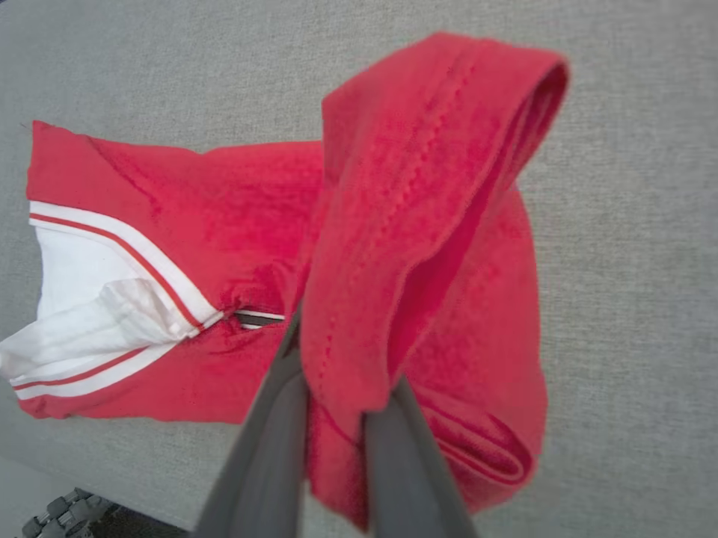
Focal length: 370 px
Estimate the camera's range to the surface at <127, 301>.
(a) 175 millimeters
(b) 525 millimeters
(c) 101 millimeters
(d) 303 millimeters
a
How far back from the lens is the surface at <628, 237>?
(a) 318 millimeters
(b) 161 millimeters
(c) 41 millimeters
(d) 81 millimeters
b
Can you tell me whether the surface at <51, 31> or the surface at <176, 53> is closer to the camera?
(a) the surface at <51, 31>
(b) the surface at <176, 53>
b
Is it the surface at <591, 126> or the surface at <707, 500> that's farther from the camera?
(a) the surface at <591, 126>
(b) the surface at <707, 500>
a
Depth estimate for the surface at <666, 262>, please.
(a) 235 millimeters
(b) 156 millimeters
b
